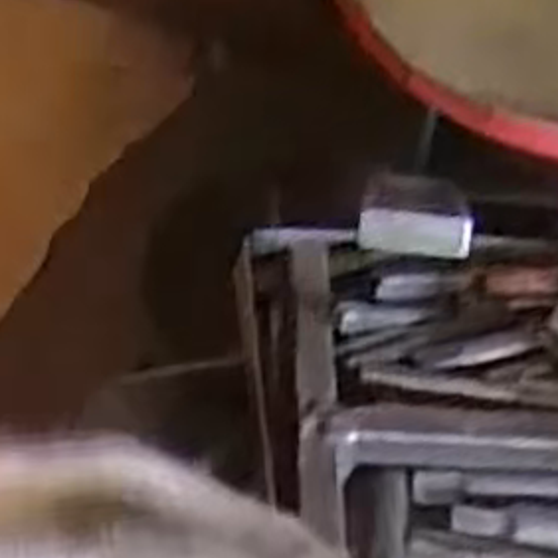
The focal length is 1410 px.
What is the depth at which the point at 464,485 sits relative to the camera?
1.084ft

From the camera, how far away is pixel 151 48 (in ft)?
3.311

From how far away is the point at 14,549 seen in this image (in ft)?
0.624

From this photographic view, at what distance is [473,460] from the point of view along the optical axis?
1.079 feet

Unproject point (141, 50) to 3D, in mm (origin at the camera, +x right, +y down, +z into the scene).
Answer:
(-95, -159, 1005)

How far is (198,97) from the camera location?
1.000 meters

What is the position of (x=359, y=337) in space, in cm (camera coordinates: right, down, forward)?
(2.0, 1.5, 35.5)

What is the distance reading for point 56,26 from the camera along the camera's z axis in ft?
3.294

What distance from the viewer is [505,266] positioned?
38.8cm

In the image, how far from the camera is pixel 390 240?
366mm

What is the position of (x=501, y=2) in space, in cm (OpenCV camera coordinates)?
(7.2, -8.9, 45.5)

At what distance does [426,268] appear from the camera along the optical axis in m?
0.381
